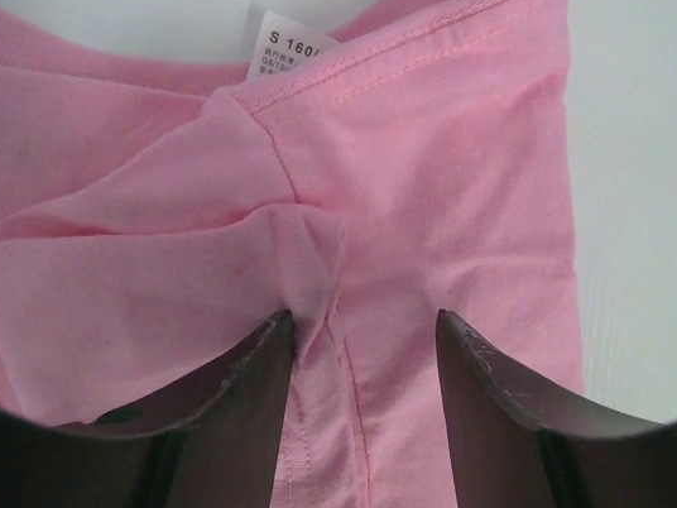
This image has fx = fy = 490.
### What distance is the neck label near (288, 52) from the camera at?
5.4 in.

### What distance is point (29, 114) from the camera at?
5.2 in.

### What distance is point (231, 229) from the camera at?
5.4 in.

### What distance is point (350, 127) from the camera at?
5.4 in.

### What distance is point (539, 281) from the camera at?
6.3 in.

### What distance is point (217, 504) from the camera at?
2.9 in.

